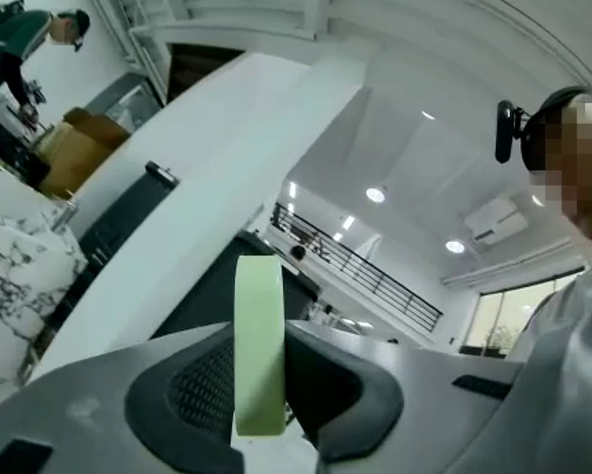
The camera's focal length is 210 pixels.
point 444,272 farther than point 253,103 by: 5.87 metres
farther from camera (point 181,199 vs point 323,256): point 323,256
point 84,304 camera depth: 0.48 metres
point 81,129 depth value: 0.75 metres
